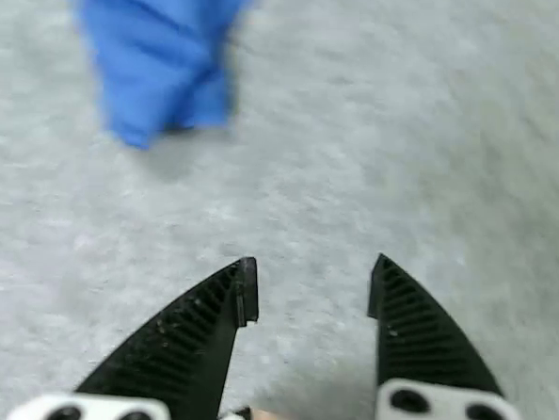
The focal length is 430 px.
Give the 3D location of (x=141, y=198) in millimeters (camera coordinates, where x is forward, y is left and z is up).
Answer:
(275, 89, 8)

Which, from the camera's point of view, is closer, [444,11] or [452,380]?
[452,380]

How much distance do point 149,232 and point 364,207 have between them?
0.139 meters

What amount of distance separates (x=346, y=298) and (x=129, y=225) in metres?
0.149

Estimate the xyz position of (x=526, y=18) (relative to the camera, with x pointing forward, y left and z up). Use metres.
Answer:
(0.252, -0.145, 0.112)

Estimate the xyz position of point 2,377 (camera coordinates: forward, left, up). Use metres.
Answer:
(0.295, 0.192, -0.116)

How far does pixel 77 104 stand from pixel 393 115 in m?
0.198

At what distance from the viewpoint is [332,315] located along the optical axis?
285 mm

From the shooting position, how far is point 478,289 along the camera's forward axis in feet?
0.901

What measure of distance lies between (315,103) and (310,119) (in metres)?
0.010

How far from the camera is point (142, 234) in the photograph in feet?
0.914

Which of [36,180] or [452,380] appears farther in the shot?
[36,180]

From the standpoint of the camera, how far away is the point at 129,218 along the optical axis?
10.92 inches

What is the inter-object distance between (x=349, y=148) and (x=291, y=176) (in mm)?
40

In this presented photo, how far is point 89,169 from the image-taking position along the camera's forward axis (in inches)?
10.79

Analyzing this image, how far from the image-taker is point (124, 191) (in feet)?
0.902

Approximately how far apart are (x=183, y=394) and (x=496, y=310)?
25.0cm

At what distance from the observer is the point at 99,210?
0.277m

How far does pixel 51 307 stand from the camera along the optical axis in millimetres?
287

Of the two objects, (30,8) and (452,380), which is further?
(30,8)

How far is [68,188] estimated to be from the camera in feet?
0.905
